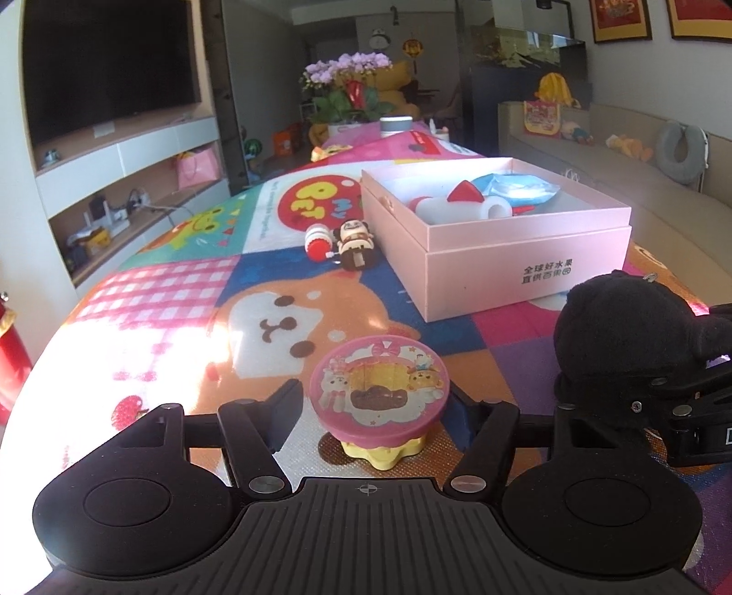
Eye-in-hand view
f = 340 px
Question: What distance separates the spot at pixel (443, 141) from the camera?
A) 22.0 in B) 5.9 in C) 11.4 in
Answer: A)

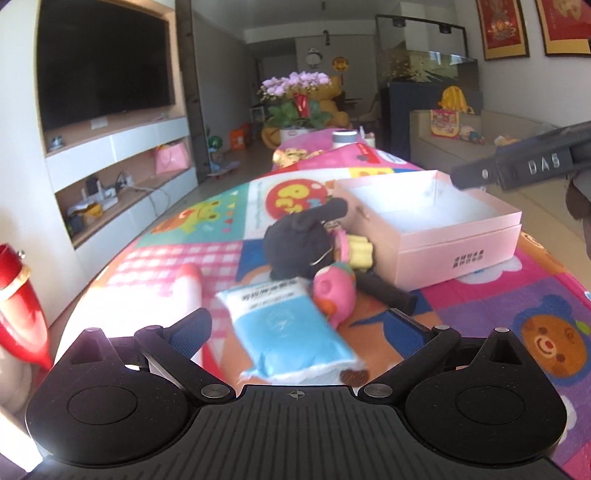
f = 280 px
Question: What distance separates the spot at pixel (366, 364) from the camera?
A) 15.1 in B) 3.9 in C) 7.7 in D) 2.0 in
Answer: C)

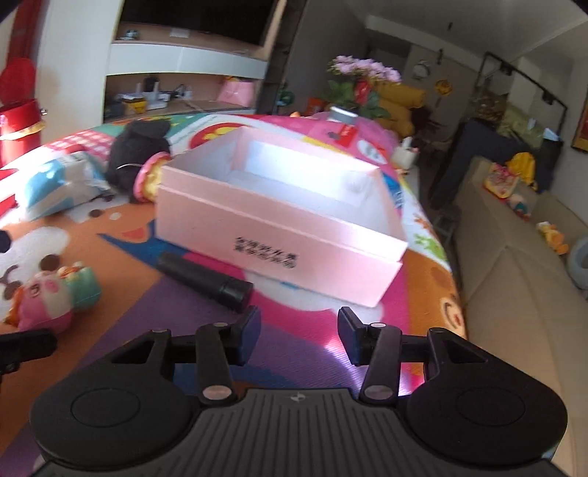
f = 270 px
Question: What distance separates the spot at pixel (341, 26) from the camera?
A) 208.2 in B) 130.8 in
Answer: B)

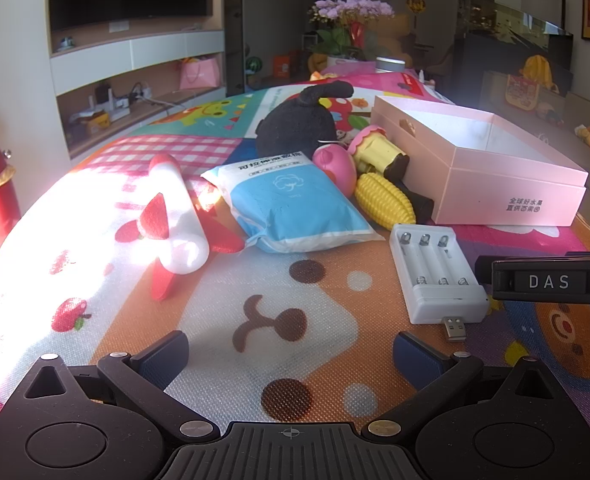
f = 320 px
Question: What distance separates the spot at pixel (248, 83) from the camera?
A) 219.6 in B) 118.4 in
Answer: B)

